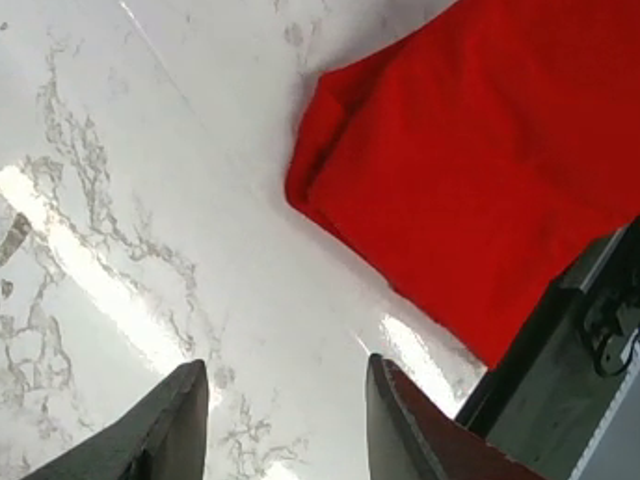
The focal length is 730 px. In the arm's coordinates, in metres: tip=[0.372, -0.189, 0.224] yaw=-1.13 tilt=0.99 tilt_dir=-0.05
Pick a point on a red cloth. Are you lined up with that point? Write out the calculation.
Red cloth: at (523, 125)
Where the gripper would land if lowered straight down: (7, 310)
Offset right in the image ≈ 0.260 m
Offset up in the image ≈ 0.095 m
Image right, in the arm's axes = (cos(yaw), sin(yaw)) = (cos(-1.13), sin(-1.13)) = (0.427, -0.904)
Image up, in the arm's axes = (-sin(yaw), cos(yaw)) = (0.904, 0.427)
Move = offset right × image right + offset up × image up = 0.260 × (0.427, -0.904) + 0.095 × (0.904, 0.427) = (0.197, -0.194) m
Goal = tip + move = (0.372, -0.189) + (0.197, -0.194) = (0.569, -0.383) m
Distance to move = √(0.197² + (-0.194)²) = 0.276 m
Lined up (within 0.02 m)? 0.276 ≥ 0.02, so no
